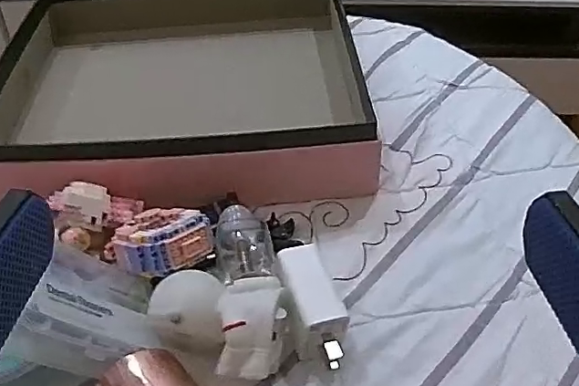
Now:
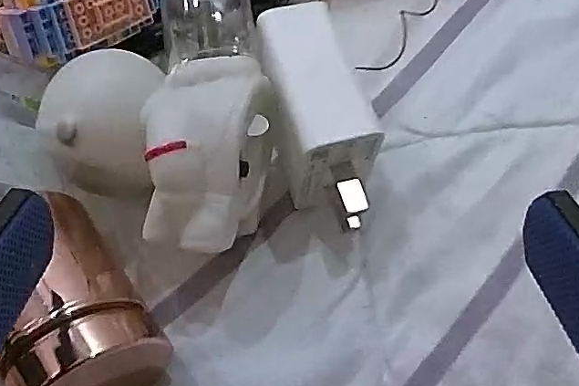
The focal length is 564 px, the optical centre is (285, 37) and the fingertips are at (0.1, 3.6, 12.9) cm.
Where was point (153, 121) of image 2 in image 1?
[225, 311]
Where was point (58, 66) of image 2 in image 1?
[159, 278]
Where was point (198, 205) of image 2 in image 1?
[250, 354]
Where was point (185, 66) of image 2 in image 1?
[237, 281]
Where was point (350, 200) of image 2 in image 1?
[332, 352]
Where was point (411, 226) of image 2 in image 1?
[367, 368]
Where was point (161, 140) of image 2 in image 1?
[231, 321]
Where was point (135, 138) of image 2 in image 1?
[215, 320]
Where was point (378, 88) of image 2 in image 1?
[348, 291]
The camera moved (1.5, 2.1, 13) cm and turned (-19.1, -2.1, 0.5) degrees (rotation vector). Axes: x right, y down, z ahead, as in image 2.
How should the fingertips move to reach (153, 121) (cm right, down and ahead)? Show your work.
In image 1: (225, 311)
Lens distortion: noticeable, but triangulation still works here
Corrected for the turn = (225, 311) rotated by (19.1, 2.1, -0.5) degrees = (252, 104)
Shift in x = 252 - 153 = 99 px
Pixels from centre = 252 - 285 = -33 px
Depth = (focal length · move right - pixels from centre · move ahead) / shift = (564 · 1.5 - (-33) · 13) / 99 = (846 - (-429)) / 99 = 1275 / 99 = 12.9 cm
Right of the camera = (x - centre x) · depth / focal length = (153 - 285) · 12.9 / 564 = -3.0 cm
Down from the camera = (y - centre y) · depth / focal length = (121 - 37) · 12.9 / 564 = 1.9 cm
From the fingertips = (right, down, depth) - fingertips = (-3.0, 1.9, 12.9) - (0.1, 3.6, 12.9) = (-3.1, -1.7, 0.0) cm
Between the fingers? maybe
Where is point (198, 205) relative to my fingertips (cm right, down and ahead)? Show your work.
In image 1: (250, 354)
Lens distortion: noticeable, but triangulation still works here
Corrected for the turn = (250, 354) rotated by (19.1, 2.1, -0.5) degrees = (275, 139)
Shift in x = 275 - 198 = 77 px
Pixels from centre = 275 - 285 = -10 px
Depth = (focal length · move right - pixels from centre · move ahead) / shift = (564 · 1.5 - (-10) · 13) / 77 = (846 - (-130)) / 77 = 976 / 77 = 12.7 cm
Right of the camera = (x - centre x) · depth / focal length = (198 - 285) · 12.7 / 564 = -2.0 cm
Down from the camera = (y - centre y) · depth / focal length = (205 - 37) · 12.7 / 564 = 3.8 cm
From the fingertips = (right, down, depth) - fingertips = (-2.0, 3.8, 12.7) - (0.1, 3.6, 12.9) = (-2.1, 0.2, -0.2) cm
Between the fingers? maybe
